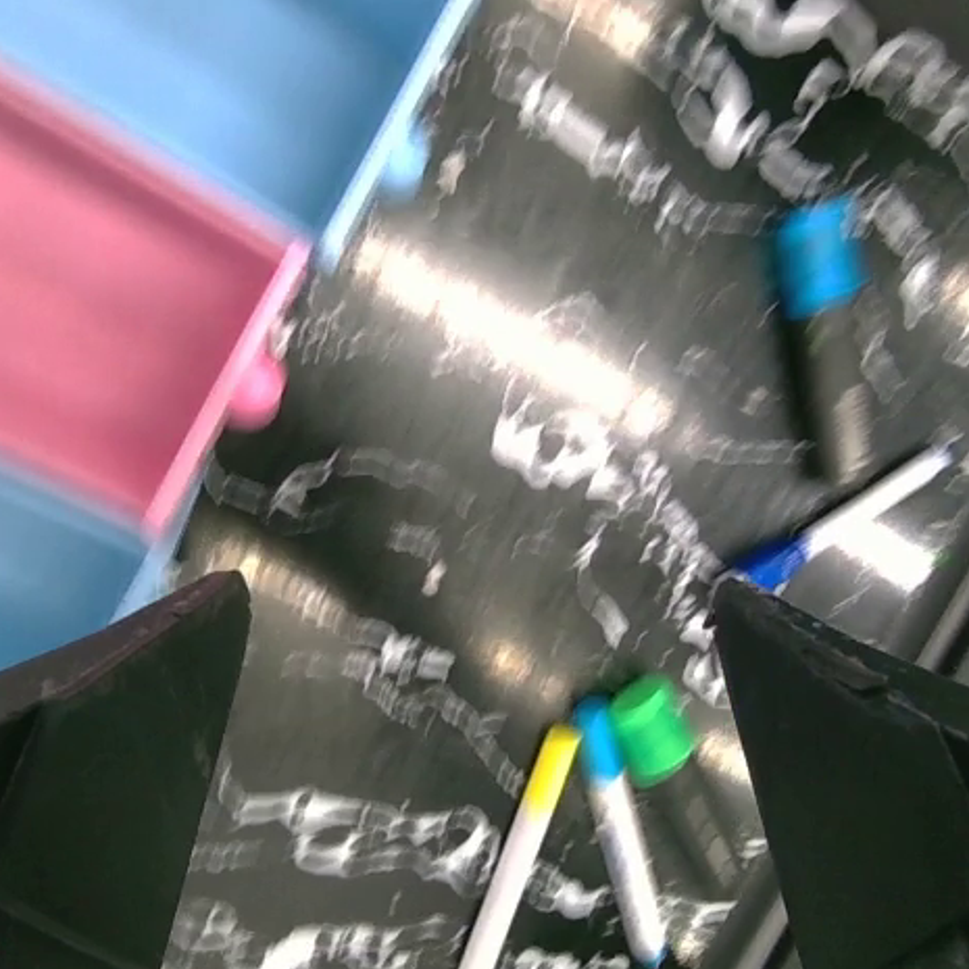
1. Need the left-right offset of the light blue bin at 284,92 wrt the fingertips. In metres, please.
0.062 m left
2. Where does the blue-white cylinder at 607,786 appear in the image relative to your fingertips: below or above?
Below
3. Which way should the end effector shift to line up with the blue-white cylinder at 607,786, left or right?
Right
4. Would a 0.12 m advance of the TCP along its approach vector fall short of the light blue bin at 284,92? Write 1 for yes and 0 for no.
1
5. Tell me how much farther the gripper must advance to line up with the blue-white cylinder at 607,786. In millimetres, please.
Roughly 36 mm
